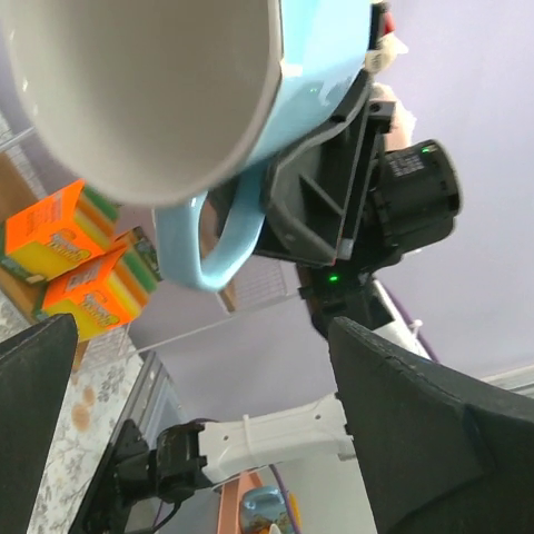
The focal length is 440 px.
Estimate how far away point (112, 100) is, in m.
0.117
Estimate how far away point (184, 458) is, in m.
0.565
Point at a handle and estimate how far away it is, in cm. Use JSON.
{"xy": [183, 266], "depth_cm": 13.0}
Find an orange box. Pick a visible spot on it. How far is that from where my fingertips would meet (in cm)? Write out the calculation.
Where the fingertips would meet: pixel (200, 323), depth ≈ 14.9 cm
Orange box: pixel (66, 228), depth ≈ 51.4 cm
Ahead = object depth − fingertip depth = 51.4 − 14.9 = 36.5 cm
Right of the fingertips ≈ -16.2 cm
Down from the fingertips ≈ -6.8 cm
Total distance = √(ahead² + right² + down²) = √(36.5² + (-16.2)² + (-6.8)²) = 40.5 cm
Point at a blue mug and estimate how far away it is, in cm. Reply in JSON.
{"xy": [162, 99], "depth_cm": 11.6}
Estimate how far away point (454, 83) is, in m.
0.636
